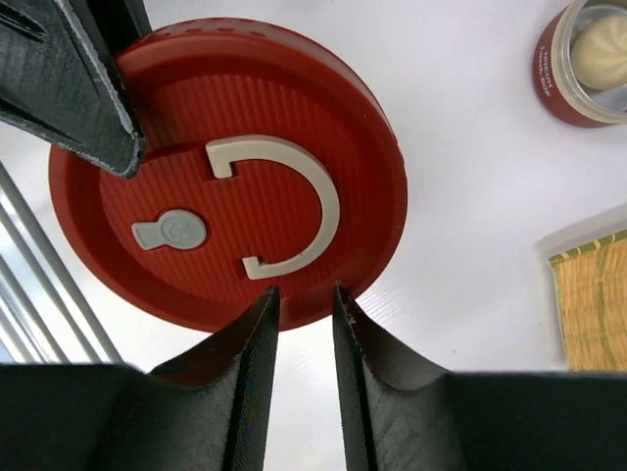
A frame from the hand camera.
how much further does the gripper need to advance to be level with the open red tin at [554, 75]
[A] 971 millimetres
[B] 229 millimetres
[C] 370 millimetres
[D] 600 millimetres
[B] 229 millimetres
For the next grasp on the open red tin at [554, 75], shift left or shift right?
[A] left
[B] right
[B] right
Tell me the distance from the viewpoint to the whitish bun at [598, 54].
[A] 316 millimetres
[B] 47 millimetres
[C] 88 millimetres
[D] 167 millimetres
[A] 316 millimetres
Is the whitish bun at [598, 54] to the gripper's left or to its right?
[A] right
[B] left
[A] right
